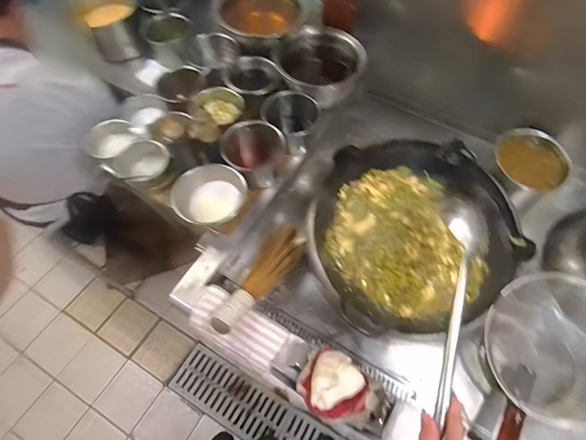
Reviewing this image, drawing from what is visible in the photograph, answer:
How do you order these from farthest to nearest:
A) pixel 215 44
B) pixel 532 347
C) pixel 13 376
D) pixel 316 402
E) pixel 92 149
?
1. pixel 13 376
2. pixel 215 44
3. pixel 92 149
4. pixel 532 347
5. pixel 316 402

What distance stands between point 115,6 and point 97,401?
1419mm

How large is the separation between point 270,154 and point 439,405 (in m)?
0.666

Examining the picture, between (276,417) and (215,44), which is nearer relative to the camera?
(215,44)

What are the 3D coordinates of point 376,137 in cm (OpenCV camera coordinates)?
(26.4, -25.6, 101.3)

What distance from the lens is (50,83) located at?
0.957m

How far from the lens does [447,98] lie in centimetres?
127.1

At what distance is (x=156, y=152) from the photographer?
94.5cm

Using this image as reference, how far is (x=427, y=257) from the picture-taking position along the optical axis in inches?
27.12

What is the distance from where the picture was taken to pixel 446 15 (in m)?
1.144

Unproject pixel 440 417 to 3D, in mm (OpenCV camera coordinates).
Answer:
(215, 285, 461)

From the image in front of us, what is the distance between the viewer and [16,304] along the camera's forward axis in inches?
64.64

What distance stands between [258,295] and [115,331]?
3.530 ft

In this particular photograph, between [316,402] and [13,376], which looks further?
[13,376]

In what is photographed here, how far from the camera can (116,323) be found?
154.9cm

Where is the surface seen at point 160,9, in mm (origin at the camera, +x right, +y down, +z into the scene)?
(-396, -642, 1057)

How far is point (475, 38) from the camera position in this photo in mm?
1156

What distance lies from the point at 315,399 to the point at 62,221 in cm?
106.1

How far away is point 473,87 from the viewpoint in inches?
47.98

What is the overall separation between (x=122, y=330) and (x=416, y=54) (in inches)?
65.85

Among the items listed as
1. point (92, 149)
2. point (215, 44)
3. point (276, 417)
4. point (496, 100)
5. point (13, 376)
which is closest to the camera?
point (92, 149)

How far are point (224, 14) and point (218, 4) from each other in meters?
0.030
